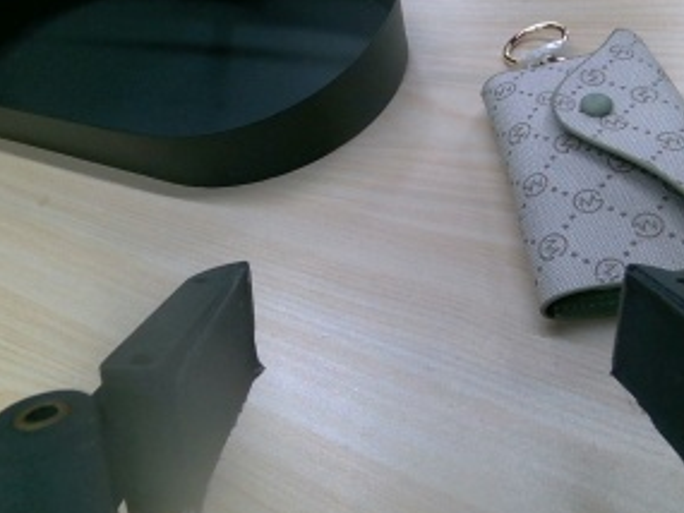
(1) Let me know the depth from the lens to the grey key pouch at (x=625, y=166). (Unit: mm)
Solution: roughly 152 millimetres
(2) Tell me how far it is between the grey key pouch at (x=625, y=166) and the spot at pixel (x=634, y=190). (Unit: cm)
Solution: roughly 0.9 centimetres
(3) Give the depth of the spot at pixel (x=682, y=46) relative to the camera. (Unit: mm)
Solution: roughly 209 millimetres
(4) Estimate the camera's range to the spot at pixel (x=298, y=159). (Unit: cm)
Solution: roughly 22.1 centimetres
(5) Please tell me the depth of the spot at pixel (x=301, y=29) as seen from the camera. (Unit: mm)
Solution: roughly 282 millimetres
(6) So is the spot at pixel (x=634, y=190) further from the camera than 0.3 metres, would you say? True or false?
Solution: false
